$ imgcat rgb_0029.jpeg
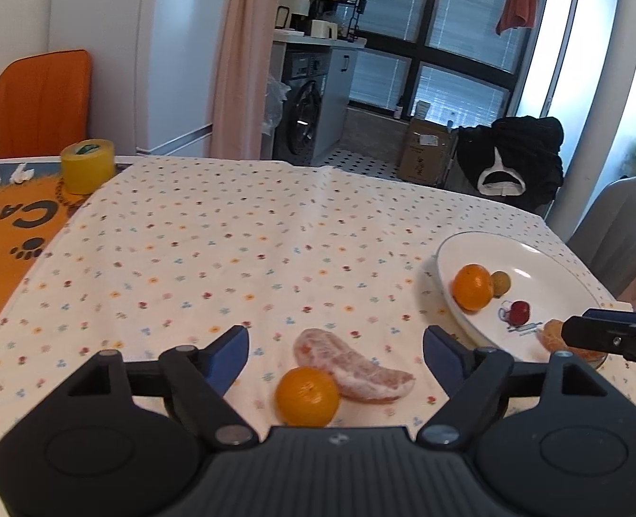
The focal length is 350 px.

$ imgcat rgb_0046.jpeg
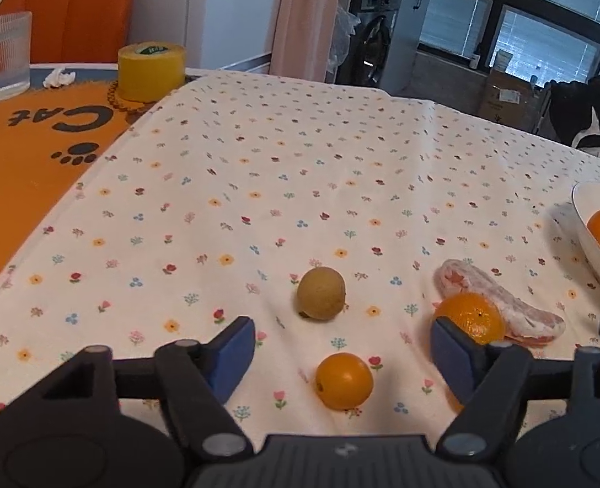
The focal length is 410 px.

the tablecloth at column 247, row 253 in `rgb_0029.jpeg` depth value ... 339mm
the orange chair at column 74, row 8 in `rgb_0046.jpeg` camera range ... 780mm
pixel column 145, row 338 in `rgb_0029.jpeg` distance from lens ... 236mm
